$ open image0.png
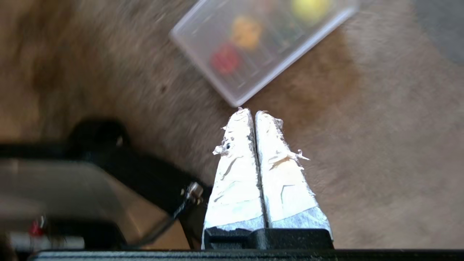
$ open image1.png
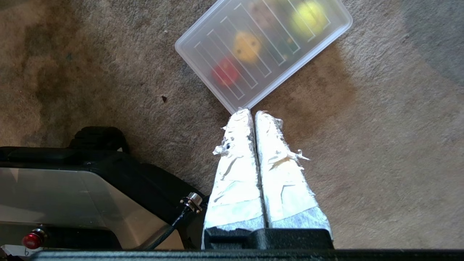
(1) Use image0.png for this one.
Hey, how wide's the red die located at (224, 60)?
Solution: 52 mm
